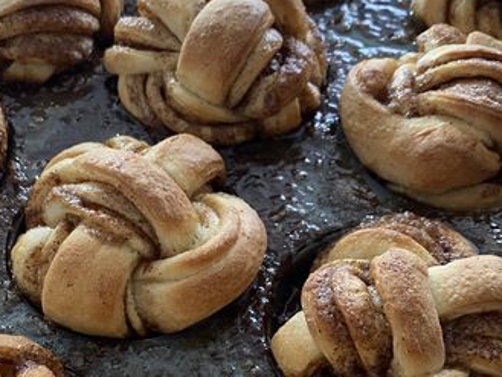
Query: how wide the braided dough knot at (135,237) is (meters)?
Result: Something like 0.078 m.
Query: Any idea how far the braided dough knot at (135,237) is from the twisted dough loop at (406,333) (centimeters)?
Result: Roughly 8.8 cm in a straight line.
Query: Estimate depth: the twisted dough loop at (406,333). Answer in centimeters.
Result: The depth is 38.0 cm.
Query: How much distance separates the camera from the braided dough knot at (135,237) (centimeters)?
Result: Around 40.4 cm.
